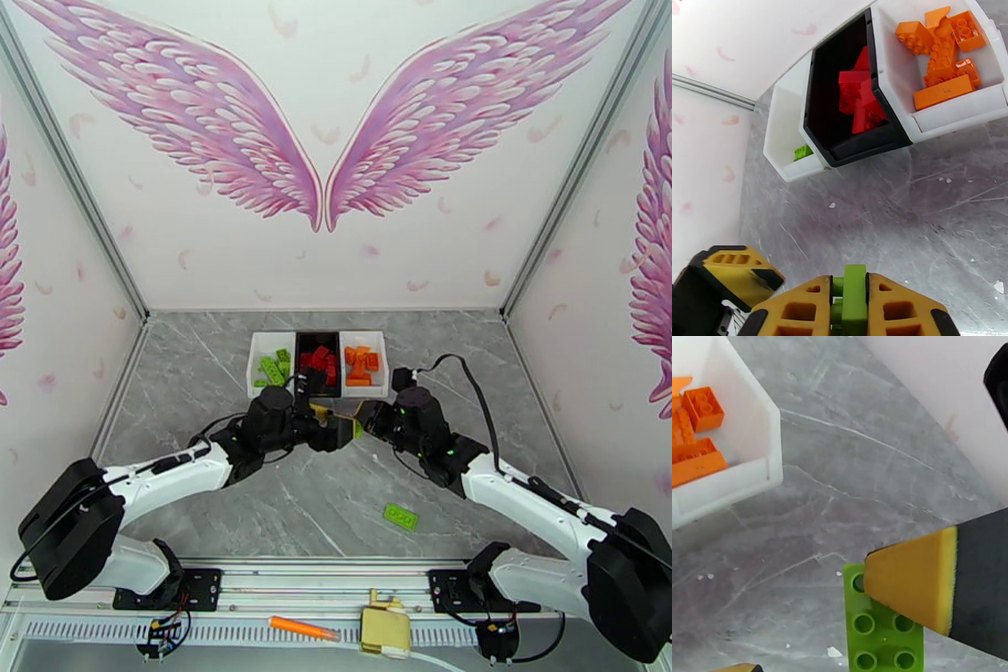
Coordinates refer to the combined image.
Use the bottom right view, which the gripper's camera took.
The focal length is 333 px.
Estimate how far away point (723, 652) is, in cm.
20.7
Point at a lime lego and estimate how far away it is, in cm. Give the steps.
Pixel: (886, 649)
Opposite edges: (847, 636), (923, 633)
Size in the image = sqrt((923 - 847)^2 + (636 - 633)^2) = 76 px
Actual size: about 3.0 cm
Depth = focal length * actual size / size in the image = 333 * 3.0 / 76 = 13.1 cm
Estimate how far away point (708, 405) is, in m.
0.281
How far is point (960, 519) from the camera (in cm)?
46.8
